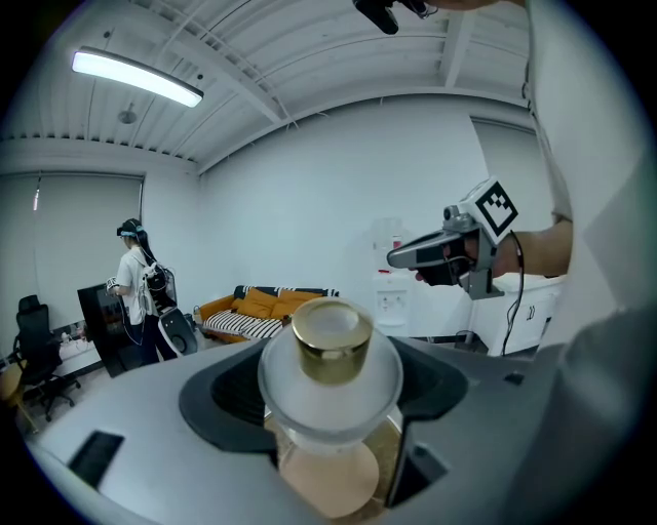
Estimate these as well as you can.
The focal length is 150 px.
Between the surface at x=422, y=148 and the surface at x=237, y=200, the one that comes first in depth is the surface at x=422, y=148.
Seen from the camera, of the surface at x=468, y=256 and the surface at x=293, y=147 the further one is the surface at x=293, y=147.
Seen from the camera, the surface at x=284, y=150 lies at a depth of 173 cm.
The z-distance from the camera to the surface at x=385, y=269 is 132 cm.
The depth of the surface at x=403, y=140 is 129 cm.
